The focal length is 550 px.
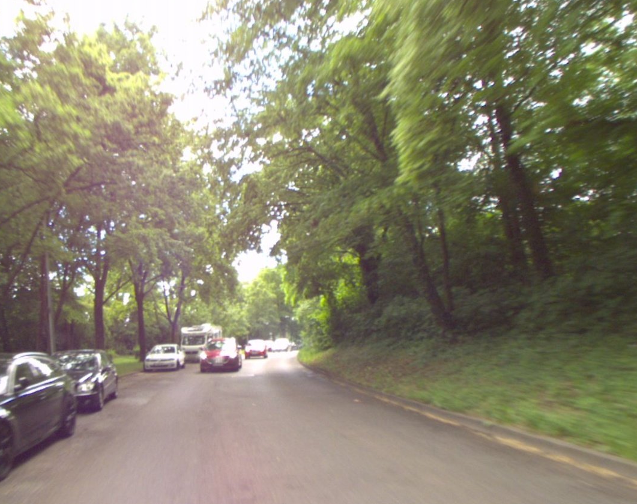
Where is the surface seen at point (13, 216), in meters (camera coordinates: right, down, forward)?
(-8.10, -1.10, 13.45)

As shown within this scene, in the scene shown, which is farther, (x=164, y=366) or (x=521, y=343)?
(x=164, y=366)

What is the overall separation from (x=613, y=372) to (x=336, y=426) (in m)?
4.42

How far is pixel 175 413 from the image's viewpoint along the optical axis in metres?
11.5

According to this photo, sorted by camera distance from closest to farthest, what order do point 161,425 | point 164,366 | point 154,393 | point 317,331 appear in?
point 161,425, point 154,393, point 164,366, point 317,331

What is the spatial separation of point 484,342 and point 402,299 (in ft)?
22.4

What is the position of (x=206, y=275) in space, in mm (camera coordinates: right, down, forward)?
(-9011, 1703, 42926)

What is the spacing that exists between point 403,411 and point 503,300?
24.1ft

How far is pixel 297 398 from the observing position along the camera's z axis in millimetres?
14093

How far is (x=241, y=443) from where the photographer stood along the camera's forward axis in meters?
7.97

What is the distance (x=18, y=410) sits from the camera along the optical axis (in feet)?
19.8

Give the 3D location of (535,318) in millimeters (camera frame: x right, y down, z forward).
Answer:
(4859, 1668, 14575)

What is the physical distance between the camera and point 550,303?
14.0 meters

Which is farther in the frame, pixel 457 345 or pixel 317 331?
pixel 317 331

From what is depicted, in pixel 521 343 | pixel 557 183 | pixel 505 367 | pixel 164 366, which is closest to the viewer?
pixel 505 367

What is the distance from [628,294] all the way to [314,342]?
28.0m

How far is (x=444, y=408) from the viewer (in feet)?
33.7

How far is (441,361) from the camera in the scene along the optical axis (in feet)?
50.8

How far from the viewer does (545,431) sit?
7.81 meters

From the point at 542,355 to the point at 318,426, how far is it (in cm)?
541

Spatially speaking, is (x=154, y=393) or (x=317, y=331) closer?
(x=154, y=393)

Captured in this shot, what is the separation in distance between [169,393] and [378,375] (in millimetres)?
6221

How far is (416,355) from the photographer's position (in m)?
17.6
